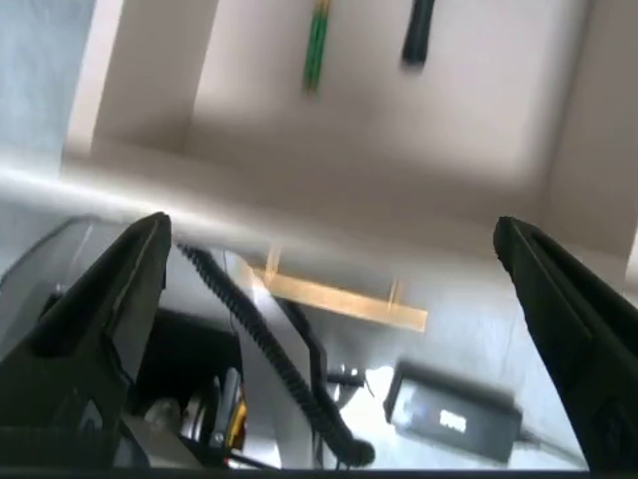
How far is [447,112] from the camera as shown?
412 millimetres

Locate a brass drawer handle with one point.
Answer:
(338, 305)

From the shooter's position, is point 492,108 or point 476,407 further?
point 476,407

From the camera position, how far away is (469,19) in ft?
1.326

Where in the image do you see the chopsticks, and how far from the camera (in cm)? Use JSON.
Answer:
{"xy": [315, 48], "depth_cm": 40.9}

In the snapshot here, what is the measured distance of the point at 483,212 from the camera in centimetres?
40.7

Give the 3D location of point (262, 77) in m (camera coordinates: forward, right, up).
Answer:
(0.417, -0.055, 0.156)

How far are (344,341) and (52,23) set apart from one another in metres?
0.871

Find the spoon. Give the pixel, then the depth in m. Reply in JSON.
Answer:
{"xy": [415, 32], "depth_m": 0.401}

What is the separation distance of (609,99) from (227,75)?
1.050 feet

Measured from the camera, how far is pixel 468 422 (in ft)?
2.206

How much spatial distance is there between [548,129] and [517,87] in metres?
0.048

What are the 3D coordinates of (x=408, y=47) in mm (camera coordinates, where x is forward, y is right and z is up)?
(403, 82, 178)

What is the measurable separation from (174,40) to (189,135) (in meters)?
0.095

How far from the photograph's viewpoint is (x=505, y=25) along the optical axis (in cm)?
40.2

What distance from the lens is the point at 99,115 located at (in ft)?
0.917

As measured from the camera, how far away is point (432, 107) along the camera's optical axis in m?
0.413

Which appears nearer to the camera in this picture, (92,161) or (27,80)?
(92,161)

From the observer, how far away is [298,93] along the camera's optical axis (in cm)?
41.7

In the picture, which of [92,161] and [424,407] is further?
[424,407]
